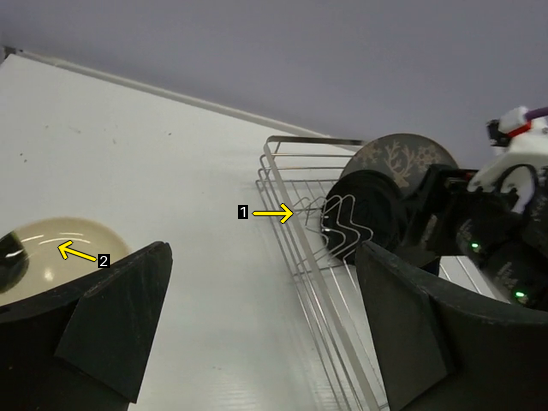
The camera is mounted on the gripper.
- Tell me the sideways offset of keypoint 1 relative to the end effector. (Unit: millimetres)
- 26 millimeters right.
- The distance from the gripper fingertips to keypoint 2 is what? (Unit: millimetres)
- 348 millimeters.
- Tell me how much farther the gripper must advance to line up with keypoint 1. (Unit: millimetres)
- 197 millimeters.
